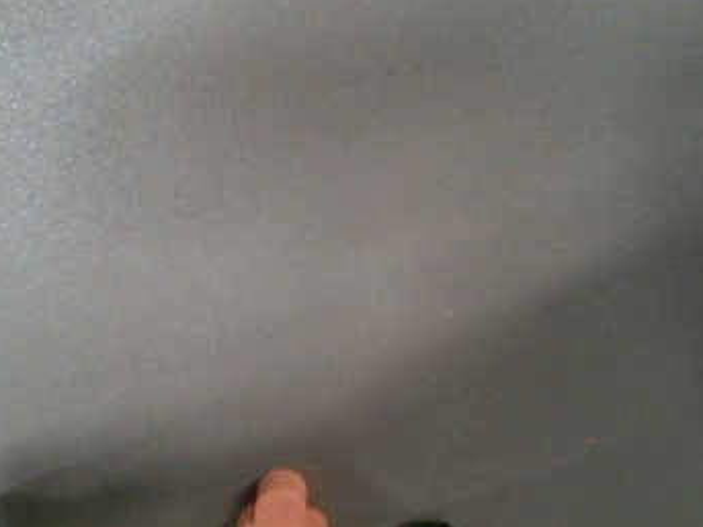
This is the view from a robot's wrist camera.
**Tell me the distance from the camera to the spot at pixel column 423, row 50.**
13.0 centimetres

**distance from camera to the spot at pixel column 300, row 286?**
13.8 centimetres

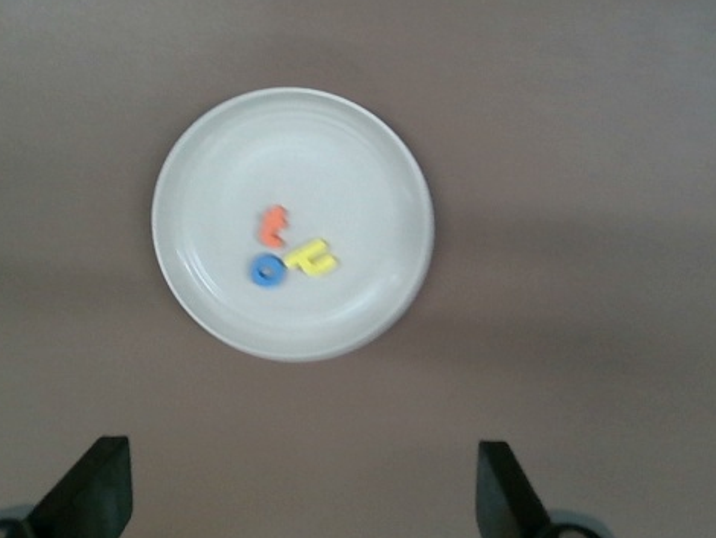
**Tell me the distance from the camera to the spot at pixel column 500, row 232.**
44.8 centimetres

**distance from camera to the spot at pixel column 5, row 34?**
39.7 centimetres

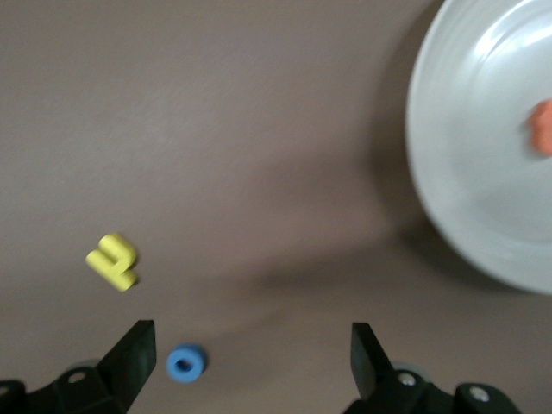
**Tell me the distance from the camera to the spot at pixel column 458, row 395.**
9.7 centimetres

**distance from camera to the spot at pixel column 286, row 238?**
21.4 centimetres

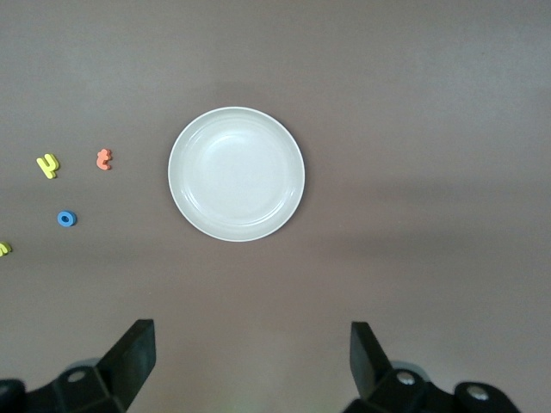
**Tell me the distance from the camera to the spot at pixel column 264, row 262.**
54.7 centimetres

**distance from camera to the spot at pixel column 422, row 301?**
56.5 centimetres

